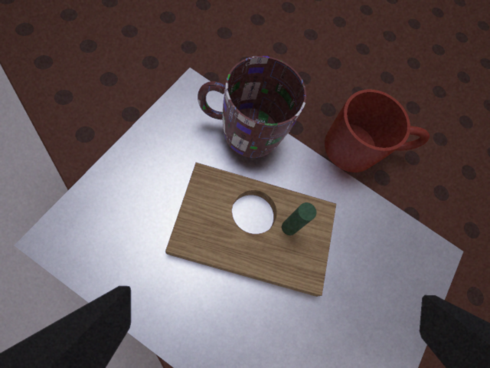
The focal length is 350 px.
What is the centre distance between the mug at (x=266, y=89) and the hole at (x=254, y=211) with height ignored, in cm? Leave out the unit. 11
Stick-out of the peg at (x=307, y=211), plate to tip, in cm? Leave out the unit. 6
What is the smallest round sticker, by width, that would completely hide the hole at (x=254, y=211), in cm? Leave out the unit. 5
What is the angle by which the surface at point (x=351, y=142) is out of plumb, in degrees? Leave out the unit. 2
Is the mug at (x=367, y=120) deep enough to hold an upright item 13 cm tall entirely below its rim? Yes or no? No.
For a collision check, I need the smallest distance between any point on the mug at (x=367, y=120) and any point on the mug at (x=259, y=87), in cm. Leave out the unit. 5
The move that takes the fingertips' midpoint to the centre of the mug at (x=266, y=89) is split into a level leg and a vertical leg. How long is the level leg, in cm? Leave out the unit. 22
